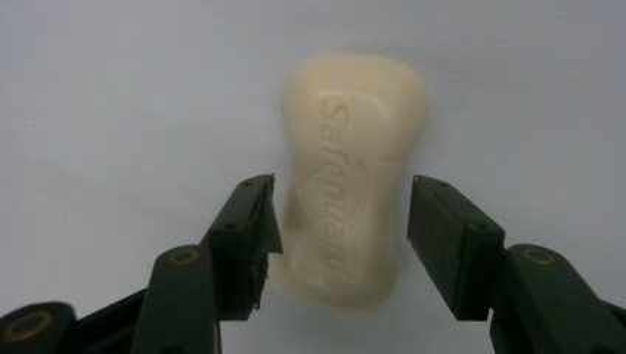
Judge whether pixel x=49, y=93 lies more than 400 mm away from the camera. Reply YES or NO.
NO.
Estimate how far from the lens pixel x=39, y=331 is. In millimetres, please.
51
How far does the camera sit from pixel x=236, y=276? In millimetres, please.
72
Estimate the depth separation of pixel x=394, y=118 relative to pixel x=143, y=325. In millimetres, please.
42
